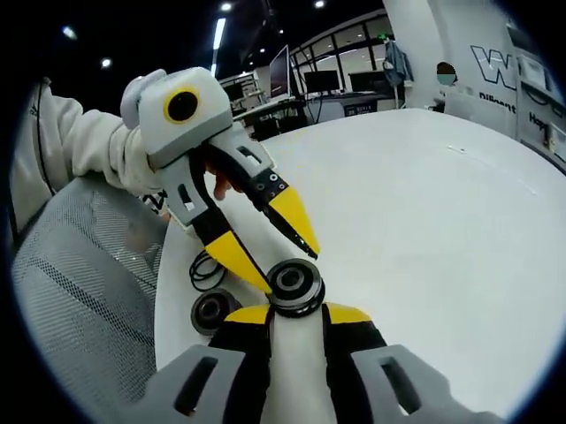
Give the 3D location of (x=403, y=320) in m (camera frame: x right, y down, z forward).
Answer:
(0.076, 0.069, 0.096)

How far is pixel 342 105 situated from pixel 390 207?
6.794ft

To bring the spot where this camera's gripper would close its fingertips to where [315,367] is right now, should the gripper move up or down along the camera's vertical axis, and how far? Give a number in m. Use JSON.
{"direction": "down", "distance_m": 0.032}

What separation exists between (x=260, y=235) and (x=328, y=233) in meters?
0.074

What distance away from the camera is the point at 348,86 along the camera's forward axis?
10.641ft

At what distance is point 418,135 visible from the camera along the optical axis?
0.363 meters

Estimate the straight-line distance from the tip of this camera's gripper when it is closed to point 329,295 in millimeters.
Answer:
25

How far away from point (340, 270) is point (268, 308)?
0.070m

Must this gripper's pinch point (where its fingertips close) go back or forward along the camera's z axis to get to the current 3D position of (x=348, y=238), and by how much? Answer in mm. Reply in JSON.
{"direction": "forward", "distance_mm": 44}

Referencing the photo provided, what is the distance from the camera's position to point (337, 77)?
221.0 cm

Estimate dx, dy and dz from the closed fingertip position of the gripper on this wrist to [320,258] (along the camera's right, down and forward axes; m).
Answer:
(0.022, -0.026, 0.035)

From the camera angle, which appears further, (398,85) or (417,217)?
(398,85)

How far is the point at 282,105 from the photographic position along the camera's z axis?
0.653m

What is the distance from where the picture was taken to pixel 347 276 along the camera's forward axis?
5.44 inches

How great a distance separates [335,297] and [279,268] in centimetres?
4.7

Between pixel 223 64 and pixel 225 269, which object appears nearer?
pixel 225 269

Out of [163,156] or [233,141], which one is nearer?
[163,156]

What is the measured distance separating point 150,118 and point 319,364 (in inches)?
7.67

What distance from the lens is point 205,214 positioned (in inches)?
4.61

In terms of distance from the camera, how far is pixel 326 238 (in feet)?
0.581

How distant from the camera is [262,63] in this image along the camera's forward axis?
3.951 m

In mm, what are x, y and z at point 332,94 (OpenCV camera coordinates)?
(586, -1730, 2164)

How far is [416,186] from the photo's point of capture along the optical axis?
0.205 metres

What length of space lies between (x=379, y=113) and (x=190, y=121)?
0.795 m

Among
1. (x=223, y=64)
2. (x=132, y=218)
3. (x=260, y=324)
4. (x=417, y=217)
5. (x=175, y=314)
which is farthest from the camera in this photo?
(x=223, y=64)

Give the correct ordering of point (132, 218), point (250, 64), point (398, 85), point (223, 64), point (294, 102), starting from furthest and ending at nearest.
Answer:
point (250, 64) → point (223, 64) → point (398, 85) → point (294, 102) → point (132, 218)

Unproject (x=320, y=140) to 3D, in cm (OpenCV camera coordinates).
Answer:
(7.6, -19.9, 44.7)
